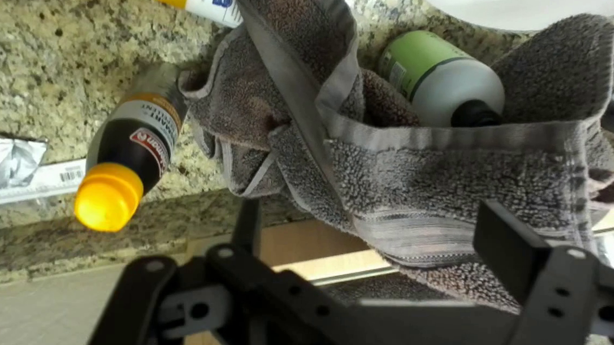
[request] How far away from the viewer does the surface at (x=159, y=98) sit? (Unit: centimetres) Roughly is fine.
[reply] 30 centimetres, roughly.
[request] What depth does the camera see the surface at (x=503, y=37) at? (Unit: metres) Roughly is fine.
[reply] 0.40 metres or so.
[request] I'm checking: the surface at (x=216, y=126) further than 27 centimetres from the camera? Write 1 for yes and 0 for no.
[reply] 1
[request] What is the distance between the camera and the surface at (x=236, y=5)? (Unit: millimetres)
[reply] Around 321 millimetres.
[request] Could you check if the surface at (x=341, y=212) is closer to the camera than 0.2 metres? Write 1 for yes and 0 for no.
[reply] 0
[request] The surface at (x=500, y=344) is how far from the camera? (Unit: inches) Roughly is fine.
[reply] Depth: 3 inches.
